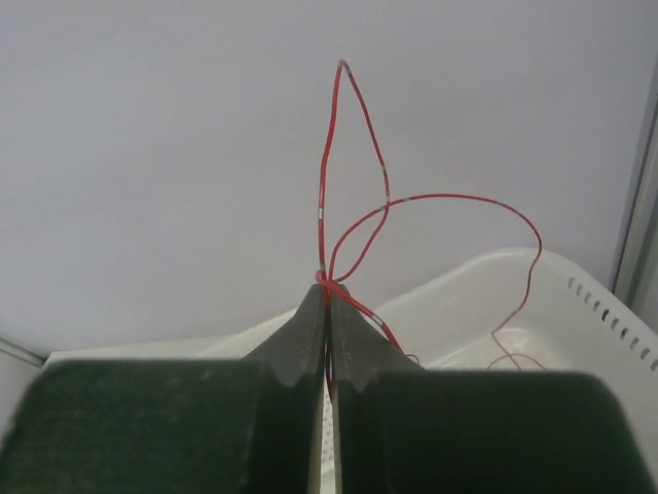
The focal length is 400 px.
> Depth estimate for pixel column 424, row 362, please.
From the viewpoint of this photo, pixel column 424, row 362 is 0.567 meters away.
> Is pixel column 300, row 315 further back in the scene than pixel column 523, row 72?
No.
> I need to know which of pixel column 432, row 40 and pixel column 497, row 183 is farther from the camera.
Comparing pixel column 497, row 183 and pixel column 432, row 40, the more distant object is pixel column 497, row 183.
